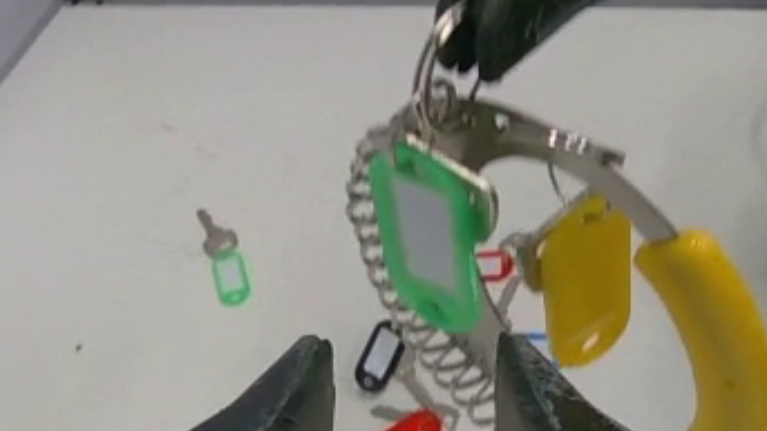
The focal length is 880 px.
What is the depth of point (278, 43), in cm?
77.1
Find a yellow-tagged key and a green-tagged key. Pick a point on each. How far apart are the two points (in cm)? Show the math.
Yellow-tagged key: at (582, 284), depth ≈ 17.8 cm
Green-tagged key: at (434, 235), depth ≈ 16.3 cm
Offset in the image plane ≈ 3.2 cm
Depth offset = 17.8 − 16.3 = 1.5 cm
Straight-line distance = √(offset in the image plane² + depth offset²) = √(3.2² + 1.5²) = 3.5 cm
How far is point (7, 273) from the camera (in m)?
0.65
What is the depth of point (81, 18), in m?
0.86
